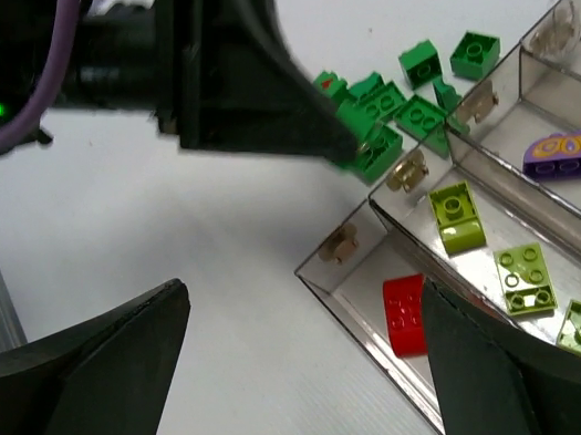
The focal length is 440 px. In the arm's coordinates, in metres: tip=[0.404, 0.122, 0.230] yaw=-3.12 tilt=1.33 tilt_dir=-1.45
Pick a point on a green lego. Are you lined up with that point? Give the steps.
Green lego: at (475, 55)
Where the gripper would land if lowered vertically: (418, 369)
Offset right in the image ≈ 0.079 m
Offset up in the image ≈ 0.260 m
Image right, in the arm's axes = (cos(yaw), sin(yaw)) = (cos(-3.12), sin(-3.12)) = (-1.000, -0.022)
Image up, in the arm's axes = (-sin(yaw), cos(yaw)) = (0.022, -1.000)
Move = offset right × image right + offset up × image up = 0.079 × (-1.000, -0.022) + 0.260 × (0.022, -1.000) = (-0.073, -0.262) m
Target = tip + move = (0.404, 0.122) + (-0.073, -0.262) = (0.331, -0.140) m
Distance to move = √((-0.073)² + (-0.262)²) = 0.272 m
Lined up (within 0.02 m)? 0.272 ≥ 0.02, so no
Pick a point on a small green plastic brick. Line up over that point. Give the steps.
Small green plastic brick: at (529, 293)
Where the gripper would land if lowered vertically: (418, 369)
Offset right in the image ≈ 0.085 m
Offset up in the image ≈ 0.046 m
Image right, in the arm's axes = (cos(yaw), sin(yaw)) = (cos(-3.12), sin(-3.12)) = (-1.000, -0.022)
Image up, in the arm's axes = (-sin(yaw), cos(yaw)) = (0.022, -1.000)
Move = offset right × image right + offset up × image up = 0.085 × (-1.000, -0.022) + 0.046 × (0.022, -1.000) = (-0.084, -0.048) m
Target = tip + move = (0.404, 0.122) + (-0.084, -0.048) = (0.320, 0.074) m
Distance to move = √((-0.084)² + (-0.048)²) = 0.097 m
Lined up before the move (within 0.02 m)? 0.097 ≥ 0.02, so no
